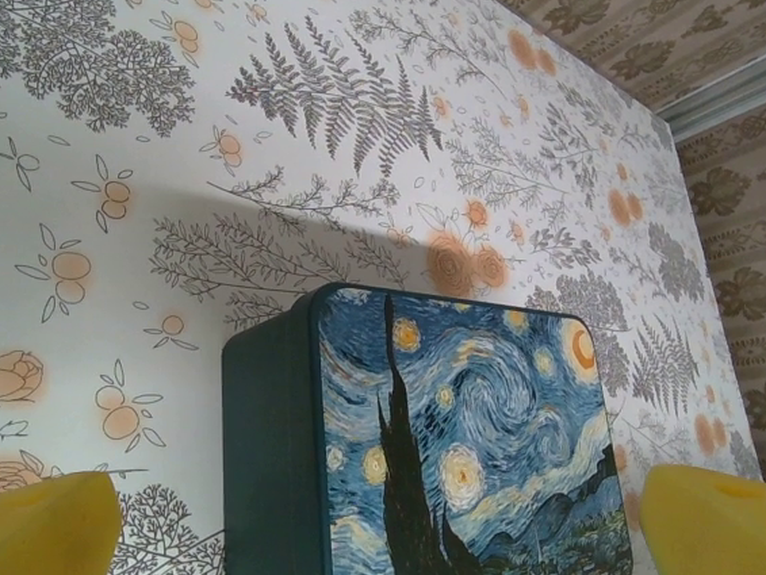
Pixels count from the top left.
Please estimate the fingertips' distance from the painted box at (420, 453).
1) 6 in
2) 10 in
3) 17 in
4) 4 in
4
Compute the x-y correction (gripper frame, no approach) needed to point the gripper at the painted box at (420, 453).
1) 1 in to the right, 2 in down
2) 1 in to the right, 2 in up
1
